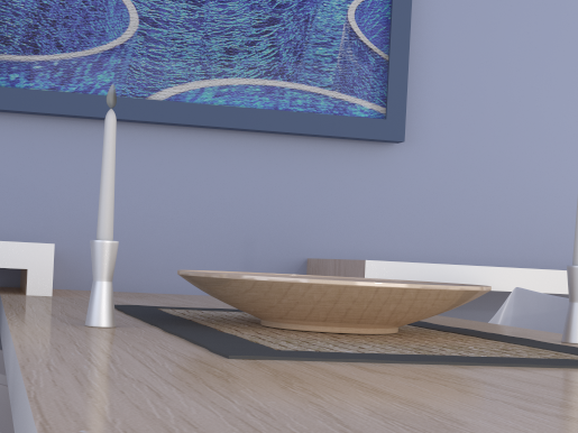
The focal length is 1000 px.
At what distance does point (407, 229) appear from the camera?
3.03 meters

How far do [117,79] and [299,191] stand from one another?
0.62 metres

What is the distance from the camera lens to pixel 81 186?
2744mm

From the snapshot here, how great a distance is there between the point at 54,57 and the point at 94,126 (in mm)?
219

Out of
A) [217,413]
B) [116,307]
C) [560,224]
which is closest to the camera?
[217,413]

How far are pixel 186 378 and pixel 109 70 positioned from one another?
198 cm

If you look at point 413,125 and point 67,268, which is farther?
point 413,125

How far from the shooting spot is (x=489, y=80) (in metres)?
3.12

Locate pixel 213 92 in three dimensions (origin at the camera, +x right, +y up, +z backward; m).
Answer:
(-0.21, 0.35, -2.79)

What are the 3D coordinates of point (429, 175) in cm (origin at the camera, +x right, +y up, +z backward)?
(42, 12, -305)

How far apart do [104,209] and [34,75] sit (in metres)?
1.37

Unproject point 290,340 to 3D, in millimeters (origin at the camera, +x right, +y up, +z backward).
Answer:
(1, -165, -1318)

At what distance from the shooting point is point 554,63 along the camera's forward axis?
3186 mm

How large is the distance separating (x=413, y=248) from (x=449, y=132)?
1.20ft

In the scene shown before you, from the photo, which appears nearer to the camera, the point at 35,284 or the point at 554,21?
the point at 35,284

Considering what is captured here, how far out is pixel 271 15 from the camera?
2.85 meters

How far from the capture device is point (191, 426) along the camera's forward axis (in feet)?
1.98

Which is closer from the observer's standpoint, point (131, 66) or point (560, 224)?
point (131, 66)

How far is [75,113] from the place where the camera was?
8.77ft

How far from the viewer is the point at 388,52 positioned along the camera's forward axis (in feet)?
9.67

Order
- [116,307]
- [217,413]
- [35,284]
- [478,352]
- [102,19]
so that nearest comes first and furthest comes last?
[217,413] < [478,352] < [116,307] < [35,284] < [102,19]

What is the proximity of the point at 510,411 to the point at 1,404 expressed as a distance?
3.31 feet

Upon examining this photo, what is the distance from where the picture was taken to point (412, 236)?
3030 mm
